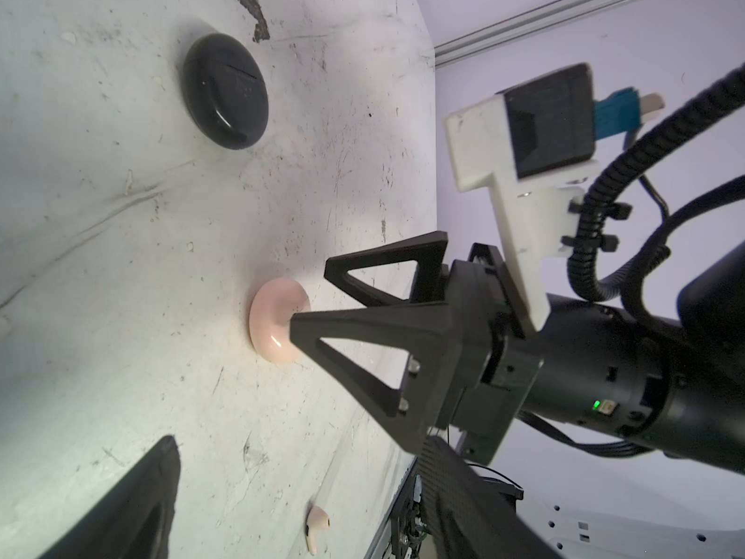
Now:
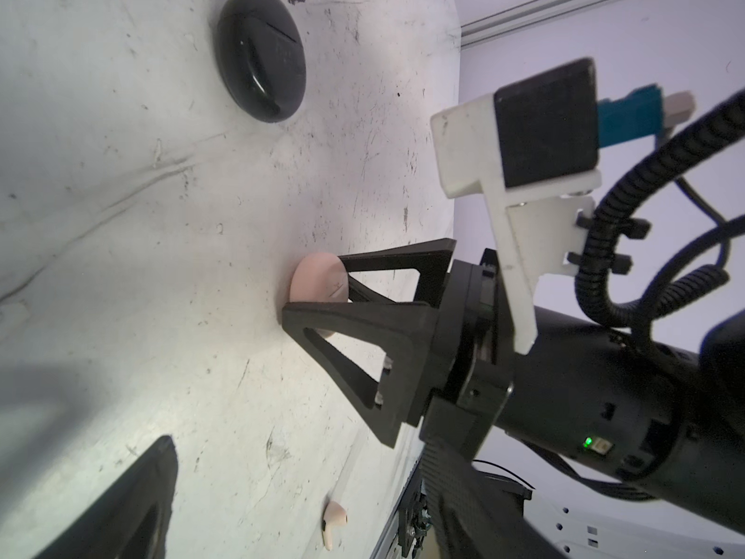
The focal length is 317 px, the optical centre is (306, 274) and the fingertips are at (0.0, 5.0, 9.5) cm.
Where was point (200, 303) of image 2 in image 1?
[173, 315]
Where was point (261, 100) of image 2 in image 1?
[224, 131]
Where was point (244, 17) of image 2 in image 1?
[205, 61]
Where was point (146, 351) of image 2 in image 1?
[120, 360]
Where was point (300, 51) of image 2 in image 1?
[261, 86]
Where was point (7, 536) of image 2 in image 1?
out of view
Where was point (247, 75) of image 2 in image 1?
[210, 110]
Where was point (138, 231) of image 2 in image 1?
[112, 251]
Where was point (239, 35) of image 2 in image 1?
[201, 76]
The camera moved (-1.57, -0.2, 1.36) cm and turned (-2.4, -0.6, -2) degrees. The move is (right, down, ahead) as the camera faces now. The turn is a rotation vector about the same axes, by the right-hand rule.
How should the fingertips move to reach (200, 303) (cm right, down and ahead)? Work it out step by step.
In image 1: (173, 315)
Lens distortion: small
Without the rotation = (173, 315) rotated by (2.4, 0.6, 2) degrees = (176, 297)
Shift in x = 176 - 200 = -24 px
Pixels from centre = 176 - 306 = -130 px
Depth = (focal length * move right - pixels from centre * move ahead) / shift = (317 * (-1.57) - (-130) * 1.36) / (-24) = (-497.69 - (-176.8)) / (-24) = -320.89 / (-24) = 13.4 cm
Right of the camera = (x - centre x) * depth / focal length = (200 - 306) * 13.4 / 317 = -4.5 cm
Down from the camera = (y - centre y) * depth / focal length = (303 - 274) * 13.4 / 317 = 1.2 cm
Offset = (right, down, depth) - fingertips = (-4.5, 1.2, 13.4) - (0.0, 5.0, 9.5) = (-4.5, -3.8, 3.9) cm
Between the fingers? no
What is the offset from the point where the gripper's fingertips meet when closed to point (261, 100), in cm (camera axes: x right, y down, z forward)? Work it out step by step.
In image 1: (224, 131)
Lens distortion: small
Without the rotation = (224, 131) rotated by (2.4, 0.6, 2) degrees = (231, 112)
Shift in x = 231 - 261 = -30 px
Pixels from centre = 231 - 306 = -75 px
Depth = (focal length * move right - pixels from centre * move ahead) / shift = (317 * (-1.57) - (-75) * 1.36) / (-30) = (-497.69 - (-102)) / (-30) = -395.69 / (-30) = 13.2 cm
Right of the camera: about -1.9 cm
Down from the camera: about -6.8 cm
Offset = (right, down, depth) - fingertips = (-1.9, -6.8, 13.2) - (0.0, 5.0, 9.5) = (-1.9, -11.8, 3.7) cm
Between the fingers? no
